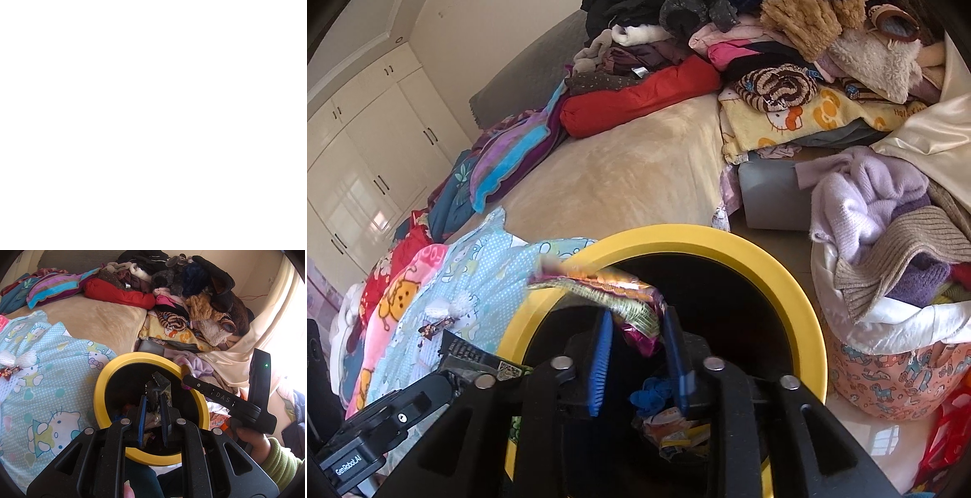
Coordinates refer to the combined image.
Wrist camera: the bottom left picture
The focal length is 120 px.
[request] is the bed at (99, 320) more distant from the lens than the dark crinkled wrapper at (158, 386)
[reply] Yes
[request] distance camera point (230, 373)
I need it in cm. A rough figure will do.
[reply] Roughly 66 centimetres
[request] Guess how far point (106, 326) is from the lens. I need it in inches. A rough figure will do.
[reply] Roughly 16 inches
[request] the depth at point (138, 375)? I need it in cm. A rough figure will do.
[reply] Roughly 31 centimetres
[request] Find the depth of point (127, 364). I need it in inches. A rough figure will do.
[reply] Roughly 11 inches
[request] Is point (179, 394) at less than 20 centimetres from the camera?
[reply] No
